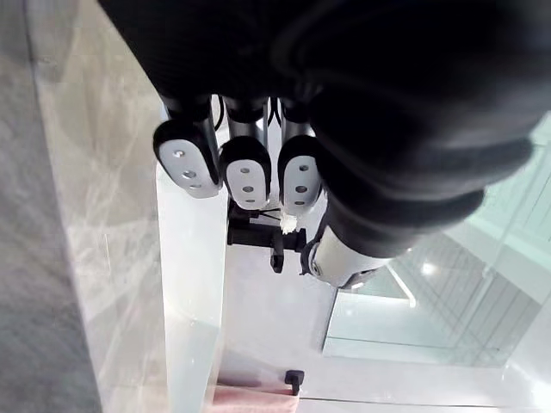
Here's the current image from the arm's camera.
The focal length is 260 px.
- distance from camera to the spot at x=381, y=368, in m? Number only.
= 0.864
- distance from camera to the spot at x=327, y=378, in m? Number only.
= 0.850
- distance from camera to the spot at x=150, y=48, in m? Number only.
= 0.062
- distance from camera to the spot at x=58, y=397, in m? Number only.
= 0.097
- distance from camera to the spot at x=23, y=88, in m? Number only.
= 0.065
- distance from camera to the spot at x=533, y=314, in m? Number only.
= 0.868
